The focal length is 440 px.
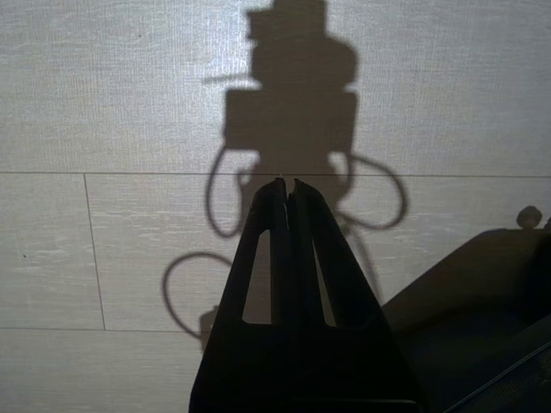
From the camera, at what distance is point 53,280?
48.6 cm

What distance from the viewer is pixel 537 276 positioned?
1.592 ft

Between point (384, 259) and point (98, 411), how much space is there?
1.360ft

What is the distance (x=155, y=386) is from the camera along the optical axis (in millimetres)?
541

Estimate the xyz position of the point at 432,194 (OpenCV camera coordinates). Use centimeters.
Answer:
(16.4, -1.2, 47.1)

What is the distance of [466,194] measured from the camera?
18.59 inches

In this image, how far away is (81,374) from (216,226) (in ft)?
0.89

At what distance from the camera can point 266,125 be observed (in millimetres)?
439

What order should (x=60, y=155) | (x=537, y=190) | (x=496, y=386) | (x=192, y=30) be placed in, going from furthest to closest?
(x=537, y=190) > (x=60, y=155) > (x=192, y=30) > (x=496, y=386)

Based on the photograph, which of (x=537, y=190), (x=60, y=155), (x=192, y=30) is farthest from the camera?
(x=537, y=190)

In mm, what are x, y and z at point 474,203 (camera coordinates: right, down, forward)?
(210, -3, 476)

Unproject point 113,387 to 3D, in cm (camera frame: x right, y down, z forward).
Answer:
(-20.7, 23.2, 54.0)

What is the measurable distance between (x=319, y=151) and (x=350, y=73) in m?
0.08

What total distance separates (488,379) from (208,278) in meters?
0.29

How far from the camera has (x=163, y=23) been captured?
1.321 feet

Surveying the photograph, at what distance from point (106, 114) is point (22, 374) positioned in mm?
360

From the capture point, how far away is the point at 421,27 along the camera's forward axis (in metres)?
0.41

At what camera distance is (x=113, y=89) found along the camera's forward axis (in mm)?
419

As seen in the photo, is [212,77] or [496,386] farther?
[212,77]

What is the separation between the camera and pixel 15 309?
49.7 cm

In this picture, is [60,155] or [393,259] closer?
[60,155]

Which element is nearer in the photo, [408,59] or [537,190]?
[408,59]

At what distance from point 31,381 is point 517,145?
63.0cm
